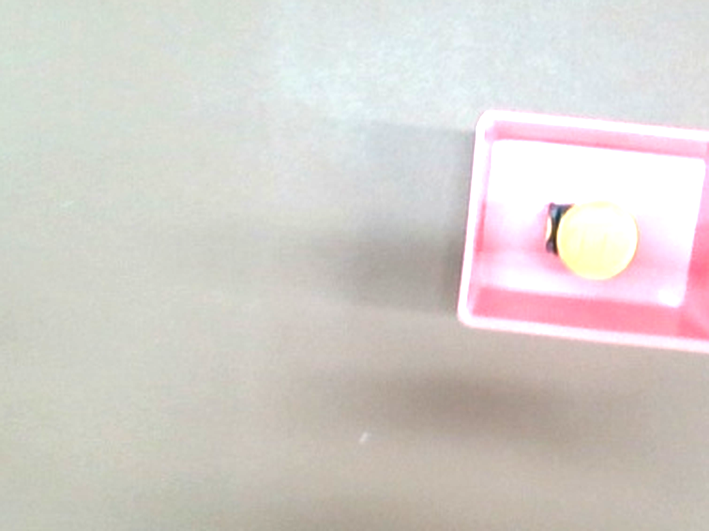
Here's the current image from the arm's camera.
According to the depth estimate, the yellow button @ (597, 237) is 36 centimetres from the camera.
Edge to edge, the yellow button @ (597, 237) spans 4 centimetres.
